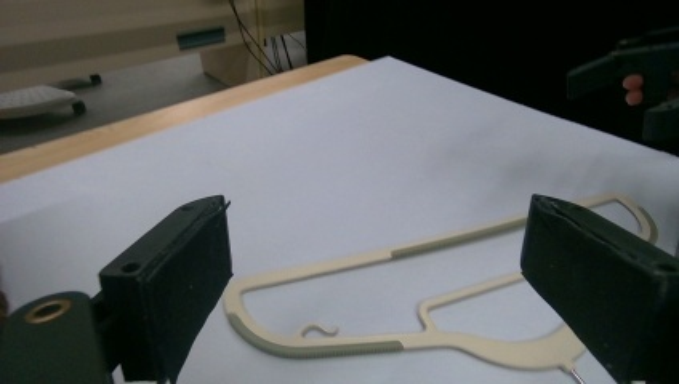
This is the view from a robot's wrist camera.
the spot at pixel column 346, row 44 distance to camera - 55 inches.
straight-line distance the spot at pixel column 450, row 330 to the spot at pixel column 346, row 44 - 53 inches.
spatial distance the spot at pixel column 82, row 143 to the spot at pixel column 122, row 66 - 42 inches.
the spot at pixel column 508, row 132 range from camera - 19 inches.
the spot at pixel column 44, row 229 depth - 12 inches.
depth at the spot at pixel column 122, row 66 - 50 inches.
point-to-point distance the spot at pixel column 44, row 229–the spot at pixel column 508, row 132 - 21 inches.
